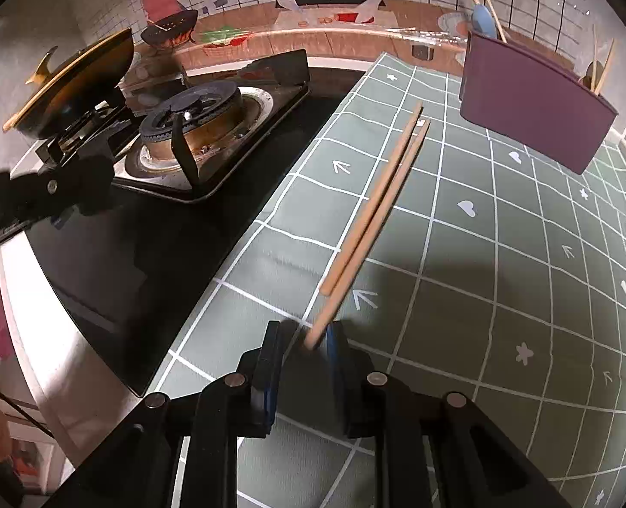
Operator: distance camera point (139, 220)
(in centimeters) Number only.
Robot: 18.3
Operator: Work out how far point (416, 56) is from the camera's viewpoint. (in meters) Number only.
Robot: 0.294
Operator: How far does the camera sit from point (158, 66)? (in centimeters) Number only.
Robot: 46.3
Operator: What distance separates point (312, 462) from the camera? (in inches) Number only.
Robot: 3.7
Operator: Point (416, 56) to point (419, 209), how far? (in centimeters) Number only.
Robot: 31.0
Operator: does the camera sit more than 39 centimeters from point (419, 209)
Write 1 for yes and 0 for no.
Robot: 0
